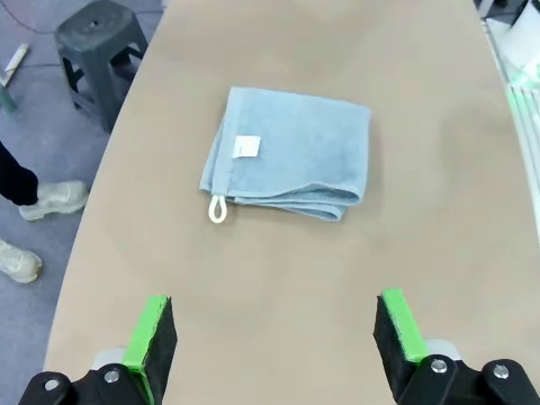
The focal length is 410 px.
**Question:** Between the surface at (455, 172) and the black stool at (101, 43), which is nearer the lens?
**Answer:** The surface at (455, 172)

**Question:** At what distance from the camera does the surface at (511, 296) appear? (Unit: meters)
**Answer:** 0.44 m

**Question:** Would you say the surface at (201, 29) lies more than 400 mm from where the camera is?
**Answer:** Yep

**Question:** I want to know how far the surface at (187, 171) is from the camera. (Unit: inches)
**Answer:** 20 in

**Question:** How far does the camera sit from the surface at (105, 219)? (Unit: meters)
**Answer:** 0.47 m

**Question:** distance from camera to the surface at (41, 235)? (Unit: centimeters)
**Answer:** 137 cm

